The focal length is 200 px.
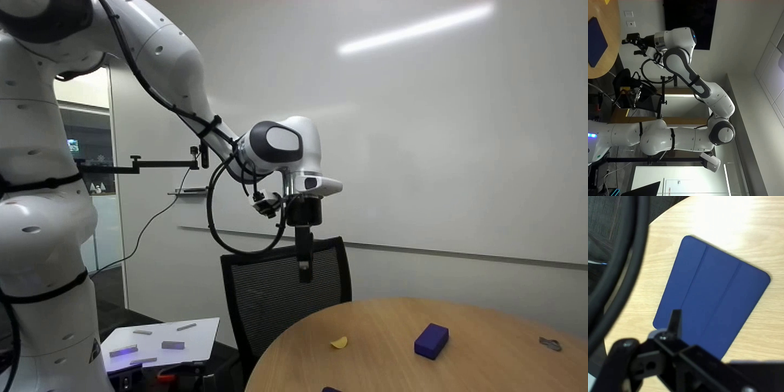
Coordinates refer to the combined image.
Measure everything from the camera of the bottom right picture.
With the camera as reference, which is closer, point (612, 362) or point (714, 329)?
point (612, 362)

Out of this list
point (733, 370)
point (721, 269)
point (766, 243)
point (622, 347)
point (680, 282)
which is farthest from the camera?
point (680, 282)

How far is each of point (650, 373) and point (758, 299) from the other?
13.28 inches

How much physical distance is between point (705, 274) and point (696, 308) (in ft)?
0.28

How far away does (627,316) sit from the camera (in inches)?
21.68

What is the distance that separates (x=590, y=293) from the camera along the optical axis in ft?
5.53

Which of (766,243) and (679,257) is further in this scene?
(679,257)

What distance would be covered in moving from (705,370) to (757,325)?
388 millimetres

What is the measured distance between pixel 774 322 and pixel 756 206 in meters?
0.24

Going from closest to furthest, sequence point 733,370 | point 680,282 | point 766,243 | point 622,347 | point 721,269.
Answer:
1. point 733,370
2. point 622,347
3. point 766,243
4. point 721,269
5. point 680,282

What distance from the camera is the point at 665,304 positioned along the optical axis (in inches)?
19.37

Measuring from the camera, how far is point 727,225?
0.38 metres

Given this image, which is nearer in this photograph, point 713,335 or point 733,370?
point 733,370

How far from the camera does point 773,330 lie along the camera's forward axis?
1.412ft

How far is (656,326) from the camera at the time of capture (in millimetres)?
528

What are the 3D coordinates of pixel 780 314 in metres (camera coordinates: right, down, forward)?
(0.201, 0.045, 0.413)

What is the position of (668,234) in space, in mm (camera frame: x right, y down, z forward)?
(-38, -126, 430)

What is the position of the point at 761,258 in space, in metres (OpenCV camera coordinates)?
(0.149, -0.069, 0.385)

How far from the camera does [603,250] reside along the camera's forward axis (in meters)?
1.50

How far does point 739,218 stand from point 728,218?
2.1 centimetres

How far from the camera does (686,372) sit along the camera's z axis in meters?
0.10

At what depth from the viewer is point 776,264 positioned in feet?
1.24

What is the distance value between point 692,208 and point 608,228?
3.910ft
